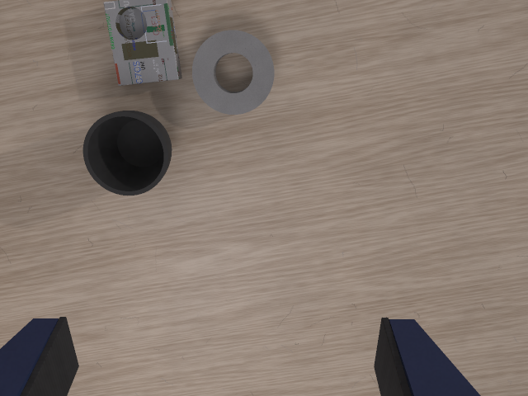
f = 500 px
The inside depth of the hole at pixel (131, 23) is 1.2 centimetres.
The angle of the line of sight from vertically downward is 16 deg.
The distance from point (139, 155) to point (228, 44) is 12.5 centimetres.
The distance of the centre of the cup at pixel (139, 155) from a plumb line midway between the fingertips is 9.7 centimetres.
